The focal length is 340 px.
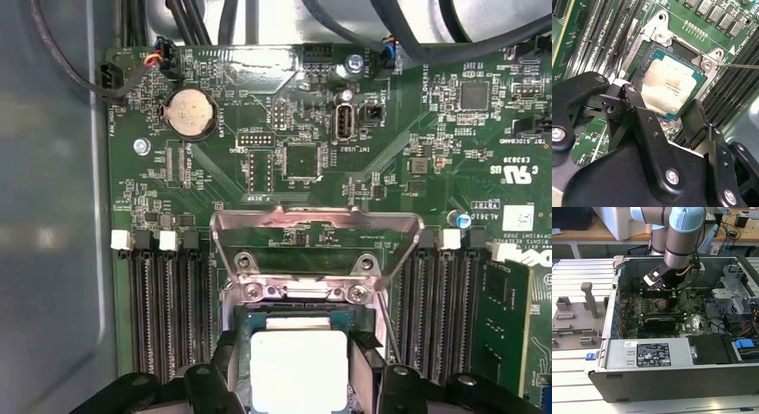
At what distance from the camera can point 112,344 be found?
165 mm

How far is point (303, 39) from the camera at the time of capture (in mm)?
162

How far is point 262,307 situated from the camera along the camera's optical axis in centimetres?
15.7

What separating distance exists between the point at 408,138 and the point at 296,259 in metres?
0.074

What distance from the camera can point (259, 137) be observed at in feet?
0.506

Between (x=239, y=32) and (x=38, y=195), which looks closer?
(x=38, y=195)

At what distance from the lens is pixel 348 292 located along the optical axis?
0.502 ft

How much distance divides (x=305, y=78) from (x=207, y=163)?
58mm

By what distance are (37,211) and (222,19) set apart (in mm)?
119

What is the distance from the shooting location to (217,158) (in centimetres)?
15.6

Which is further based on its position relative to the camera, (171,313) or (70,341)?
(171,313)

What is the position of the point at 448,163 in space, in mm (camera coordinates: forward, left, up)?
(152, -78, 22)

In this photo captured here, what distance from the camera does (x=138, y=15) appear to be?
0.542 feet

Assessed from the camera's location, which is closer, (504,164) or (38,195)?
(38,195)

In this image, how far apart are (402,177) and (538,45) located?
0.073 metres

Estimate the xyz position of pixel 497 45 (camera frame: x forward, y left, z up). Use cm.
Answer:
(13.8, -9.1, 6.8)

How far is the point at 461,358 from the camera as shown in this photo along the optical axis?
0.513ft

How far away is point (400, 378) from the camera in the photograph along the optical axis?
99 millimetres

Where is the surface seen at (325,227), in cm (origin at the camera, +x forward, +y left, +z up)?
(15.6, -2.3, -0.7)

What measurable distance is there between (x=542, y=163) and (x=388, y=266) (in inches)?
3.21

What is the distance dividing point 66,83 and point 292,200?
0.103m
